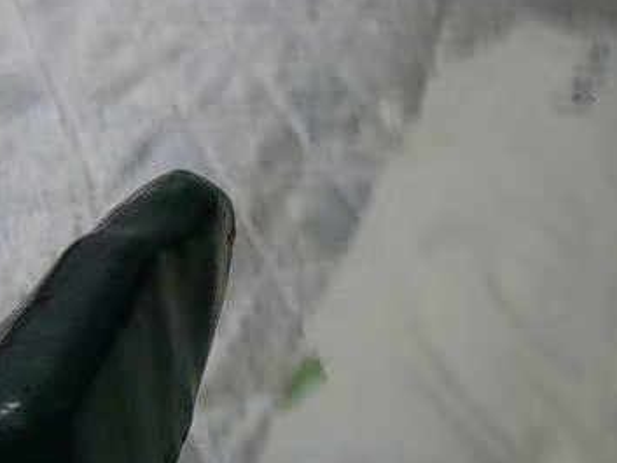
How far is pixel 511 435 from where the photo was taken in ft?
0.993

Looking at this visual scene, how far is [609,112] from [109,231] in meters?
0.447

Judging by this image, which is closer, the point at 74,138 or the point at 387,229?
the point at 387,229

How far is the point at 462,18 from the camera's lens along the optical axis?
96.4 cm

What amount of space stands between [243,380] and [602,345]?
0.810 ft

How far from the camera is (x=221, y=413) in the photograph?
0.466 m

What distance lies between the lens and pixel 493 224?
39.6cm

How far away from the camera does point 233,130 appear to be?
0.691 m

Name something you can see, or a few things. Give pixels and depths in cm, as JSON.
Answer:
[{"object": "pillow", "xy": [581, 296], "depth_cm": 33.9}]

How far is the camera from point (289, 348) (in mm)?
511

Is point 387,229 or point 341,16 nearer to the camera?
point 387,229

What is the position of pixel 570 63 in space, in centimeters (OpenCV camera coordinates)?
(20.6, -13.1, 53.3)

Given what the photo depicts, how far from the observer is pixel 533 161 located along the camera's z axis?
0.432 meters

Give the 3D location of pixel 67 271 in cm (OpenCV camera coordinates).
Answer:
(-2.4, 0.4, 7.5)

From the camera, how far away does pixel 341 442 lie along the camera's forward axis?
0.336 m

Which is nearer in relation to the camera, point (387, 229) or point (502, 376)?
point (502, 376)

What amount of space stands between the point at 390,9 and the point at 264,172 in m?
0.420

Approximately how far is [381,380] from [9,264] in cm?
30.7
